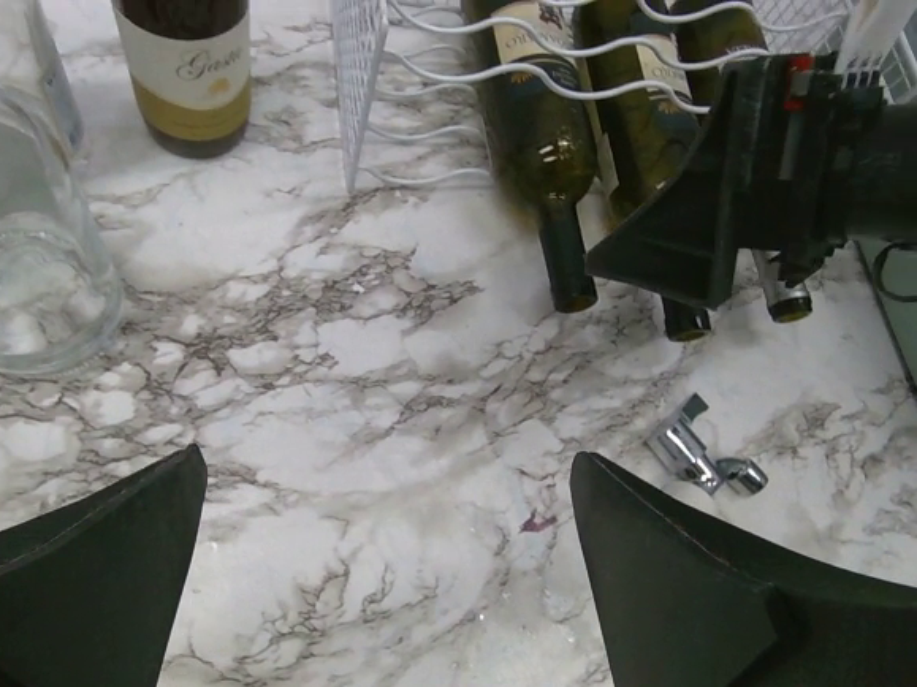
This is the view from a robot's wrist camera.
The off-center distance of the gold-capped bottle at (186, 46) from the gripper centerline is 12.1 cm left.
Relative to the gripper, the dark green wine bottle at (539, 130) is on the right.
From the end effector fingertips to the rack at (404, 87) it is 43.4 cm.
Depth-wise, along the approach, the gold-capped bottle at (186, 46) lies in front of the fingers by 28.4 cm.
